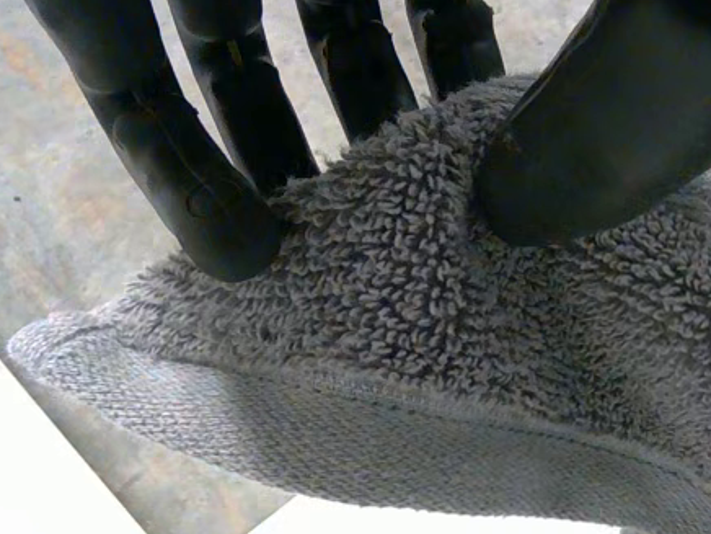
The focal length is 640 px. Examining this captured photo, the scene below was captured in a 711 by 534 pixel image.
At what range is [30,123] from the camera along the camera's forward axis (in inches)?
29.74

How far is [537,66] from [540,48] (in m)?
0.022

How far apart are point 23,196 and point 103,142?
0.107 meters

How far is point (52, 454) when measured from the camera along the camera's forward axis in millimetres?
713

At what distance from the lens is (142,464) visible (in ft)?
2.507

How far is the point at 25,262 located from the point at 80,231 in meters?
0.071

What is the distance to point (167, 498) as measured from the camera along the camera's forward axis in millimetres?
767

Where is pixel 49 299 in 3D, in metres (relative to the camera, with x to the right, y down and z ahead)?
(-0.345, 0.038, 0.759)

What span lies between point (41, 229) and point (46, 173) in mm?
63

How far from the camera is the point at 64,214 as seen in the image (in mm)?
757

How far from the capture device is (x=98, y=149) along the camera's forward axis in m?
0.758

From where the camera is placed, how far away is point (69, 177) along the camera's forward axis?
0.757 metres

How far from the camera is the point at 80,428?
29.86 inches

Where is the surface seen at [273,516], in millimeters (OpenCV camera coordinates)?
(-94, 289, 744)

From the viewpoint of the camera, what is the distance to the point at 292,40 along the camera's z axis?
0.758 meters

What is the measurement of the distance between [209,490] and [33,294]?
0.302 m

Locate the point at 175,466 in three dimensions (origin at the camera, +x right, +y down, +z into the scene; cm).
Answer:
(-21.0, 23.4, 76.6)
